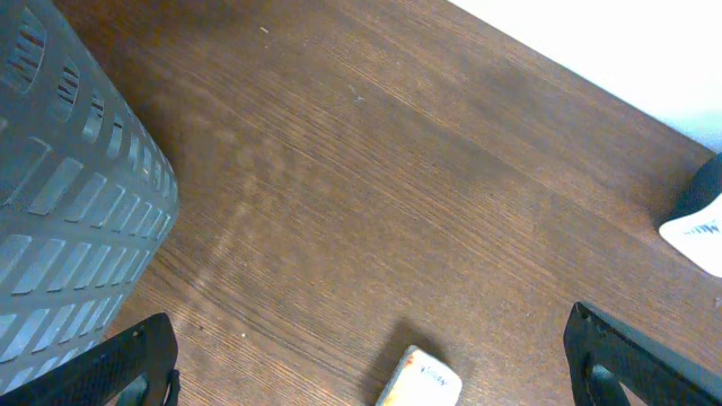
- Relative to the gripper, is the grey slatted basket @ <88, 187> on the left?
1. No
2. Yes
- 2.
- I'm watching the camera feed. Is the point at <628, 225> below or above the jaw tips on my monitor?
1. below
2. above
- 2.
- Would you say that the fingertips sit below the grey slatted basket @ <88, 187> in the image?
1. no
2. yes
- 2.
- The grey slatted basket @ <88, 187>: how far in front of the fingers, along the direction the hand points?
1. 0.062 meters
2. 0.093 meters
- 2.
